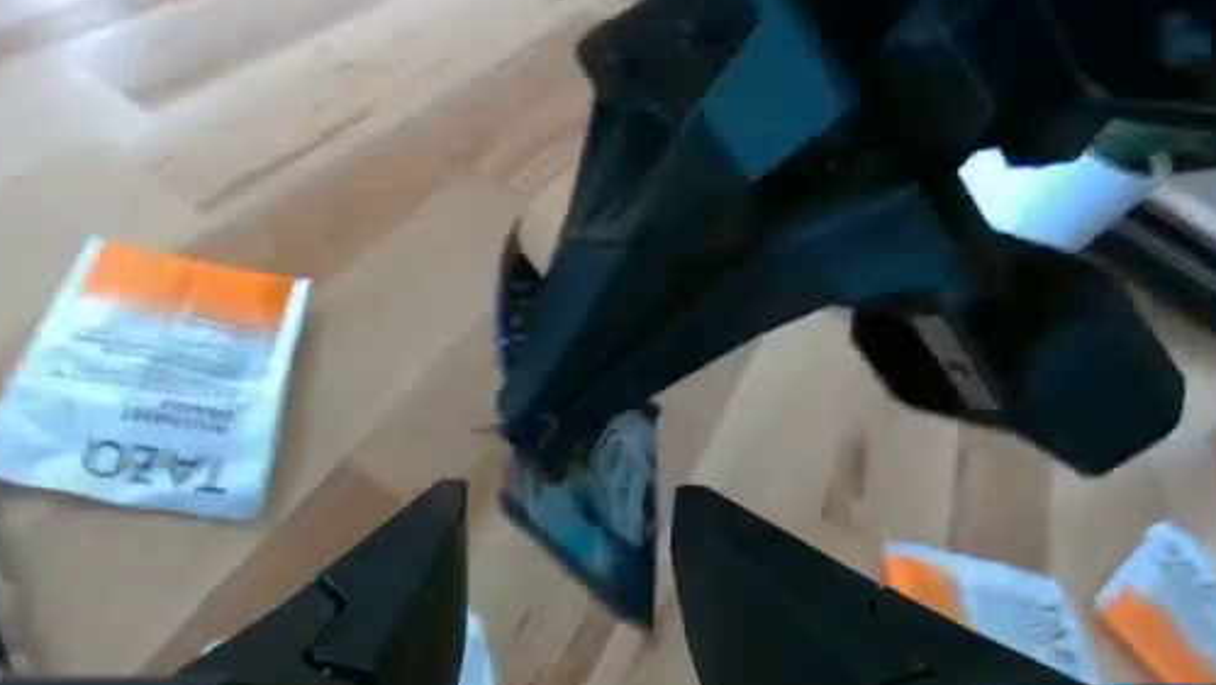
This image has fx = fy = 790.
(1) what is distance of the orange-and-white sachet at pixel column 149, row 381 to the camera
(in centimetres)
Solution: Roughly 20.6 centimetres.
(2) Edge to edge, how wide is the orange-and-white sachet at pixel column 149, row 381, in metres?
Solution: Roughly 0.066 metres.
